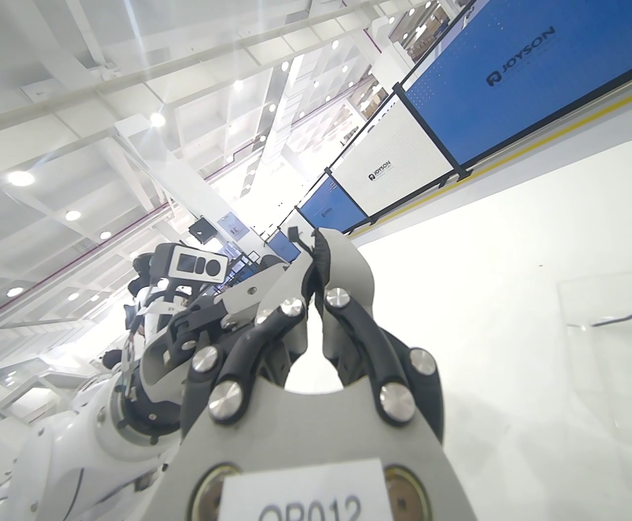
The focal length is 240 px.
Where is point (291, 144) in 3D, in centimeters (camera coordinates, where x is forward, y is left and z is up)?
(725.5, 87.8, 346.9)

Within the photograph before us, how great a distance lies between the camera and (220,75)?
5.120m

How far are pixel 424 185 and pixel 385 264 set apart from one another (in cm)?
229.9

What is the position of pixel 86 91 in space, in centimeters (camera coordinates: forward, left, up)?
(407.7, 438.7, 298.9)

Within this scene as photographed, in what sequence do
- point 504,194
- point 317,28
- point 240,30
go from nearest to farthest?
point 504,194
point 240,30
point 317,28

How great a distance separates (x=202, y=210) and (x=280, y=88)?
452.6 centimetres

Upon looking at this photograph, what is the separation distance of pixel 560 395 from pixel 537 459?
4.8cm

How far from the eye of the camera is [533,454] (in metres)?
0.150

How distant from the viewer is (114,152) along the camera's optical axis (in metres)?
4.811

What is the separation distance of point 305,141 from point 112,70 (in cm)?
478.2

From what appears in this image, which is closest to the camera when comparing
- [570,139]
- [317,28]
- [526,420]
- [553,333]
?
[526,420]

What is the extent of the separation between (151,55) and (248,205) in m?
3.809

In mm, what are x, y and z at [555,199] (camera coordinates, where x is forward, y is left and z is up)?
(301, -320, 70)

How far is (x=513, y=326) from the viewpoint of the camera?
223 mm

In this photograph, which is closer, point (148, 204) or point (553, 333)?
point (553, 333)

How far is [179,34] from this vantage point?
4.628 metres

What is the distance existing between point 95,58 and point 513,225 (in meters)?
6.725

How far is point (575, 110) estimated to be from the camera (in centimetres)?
151.5

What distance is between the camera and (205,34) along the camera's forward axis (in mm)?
4920

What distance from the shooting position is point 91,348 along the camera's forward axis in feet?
19.822

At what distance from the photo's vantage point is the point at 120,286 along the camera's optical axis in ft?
22.682

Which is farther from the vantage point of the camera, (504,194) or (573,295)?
(504,194)

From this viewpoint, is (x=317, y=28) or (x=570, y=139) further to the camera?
(x=317, y=28)
